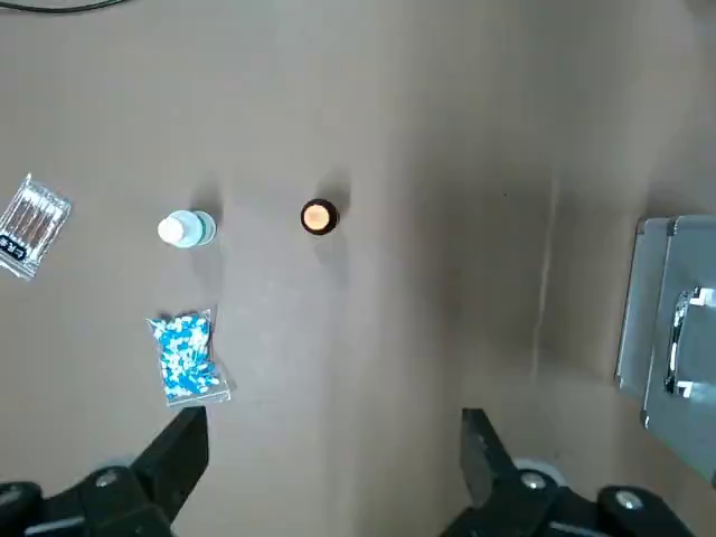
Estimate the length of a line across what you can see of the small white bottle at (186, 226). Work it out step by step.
True span ≈ 4.5 cm
Opposite edges: (186, 210), (186, 247)
Apparent span = 247 − 210 = 37 px
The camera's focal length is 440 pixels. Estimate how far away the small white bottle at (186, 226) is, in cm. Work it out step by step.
Distance = focal length × true span ÷ apparent span = 440 × 4.5 ÷ 37 = 53.5 cm
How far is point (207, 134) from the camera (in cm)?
58.2
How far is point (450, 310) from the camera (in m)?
0.62
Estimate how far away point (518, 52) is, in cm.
57.5
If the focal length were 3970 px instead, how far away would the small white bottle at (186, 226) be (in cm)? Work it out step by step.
Distance = focal length × true span ÷ apparent span = 3970 × 4.5 ÷ 37 = 482.8 cm
